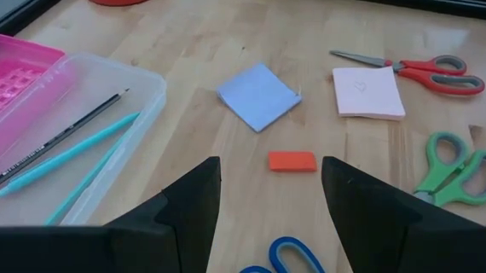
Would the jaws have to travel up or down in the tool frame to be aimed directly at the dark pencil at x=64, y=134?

down

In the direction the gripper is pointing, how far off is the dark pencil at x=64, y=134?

roughly 7 inches

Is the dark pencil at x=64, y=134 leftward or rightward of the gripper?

left

